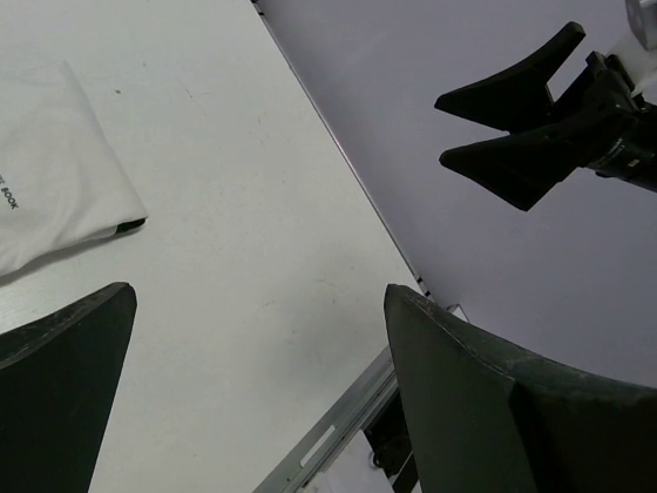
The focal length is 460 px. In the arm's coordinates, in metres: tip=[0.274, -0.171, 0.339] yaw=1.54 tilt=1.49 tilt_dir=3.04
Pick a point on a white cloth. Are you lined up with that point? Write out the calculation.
White cloth: at (18, 179)
Going straight down, the gripper lands at: (12, 438)
Error right in the picture ≈ -0.064 m
Error up in the picture ≈ 0.203 m
Picture right, in the arm's axes = (cos(yaw), sin(yaw)) = (cos(1.54), sin(1.54)) = (0.031, 1.000)
Picture up, in the arm's axes = (-sin(yaw), cos(yaw)) = (-1.000, 0.031)
Move = error right · picture right + error up · picture up = -0.064 · (0.031, 1.000) + 0.203 · (-1.000, 0.031) = (-0.205, -0.058) m
New position = tip + move = (0.274, -0.171) + (-0.205, -0.058) = (0.069, -0.229) m
Distance to move = √((-0.205)² + (-0.058)²) = 0.213 m
Lined up (within 0.02 m)? 0.213 ≥ 0.02, so no
